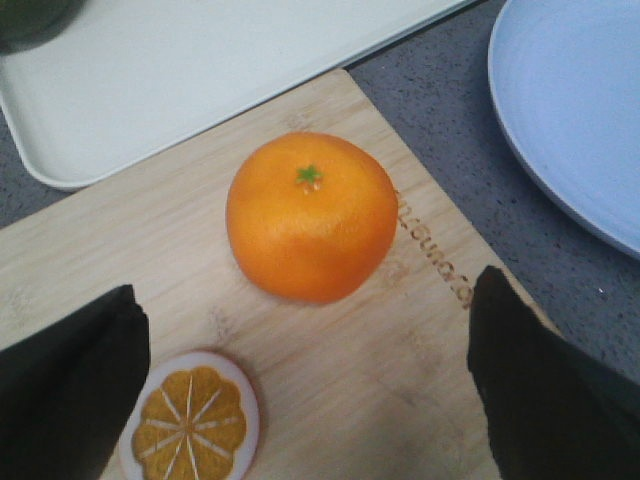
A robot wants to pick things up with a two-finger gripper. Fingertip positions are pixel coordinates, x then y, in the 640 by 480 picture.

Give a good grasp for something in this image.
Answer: [[210, 231], [412, 219]]

